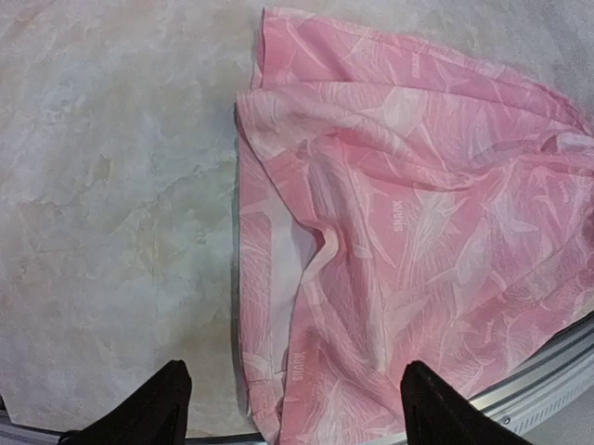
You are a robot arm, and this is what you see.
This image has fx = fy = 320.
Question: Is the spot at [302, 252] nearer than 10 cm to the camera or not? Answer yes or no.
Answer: No

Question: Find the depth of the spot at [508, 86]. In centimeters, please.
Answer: 25.9 cm

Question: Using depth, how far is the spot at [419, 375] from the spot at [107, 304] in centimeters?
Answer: 22.7 cm

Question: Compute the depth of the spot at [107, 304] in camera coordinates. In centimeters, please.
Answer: 21.2 cm

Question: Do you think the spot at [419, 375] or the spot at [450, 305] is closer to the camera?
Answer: The spot at [419, 375]

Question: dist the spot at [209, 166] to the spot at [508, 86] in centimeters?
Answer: 30.4 cm

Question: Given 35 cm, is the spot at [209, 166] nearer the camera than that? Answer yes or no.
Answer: Yes

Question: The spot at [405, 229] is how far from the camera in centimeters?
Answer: 25.0 cm

